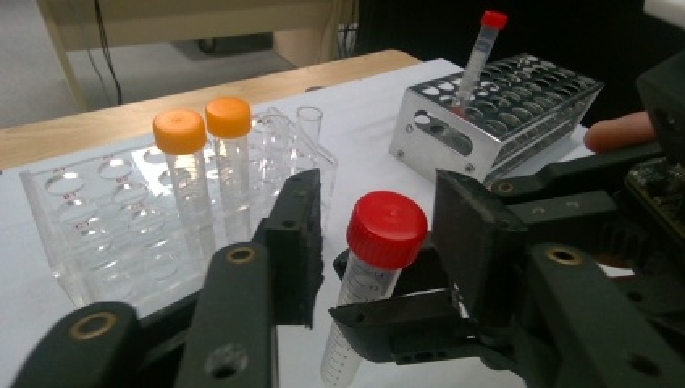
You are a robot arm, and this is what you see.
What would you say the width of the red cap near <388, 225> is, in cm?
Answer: 2.0 centimetres.
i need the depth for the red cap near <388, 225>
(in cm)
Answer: 9.4 centimetres.
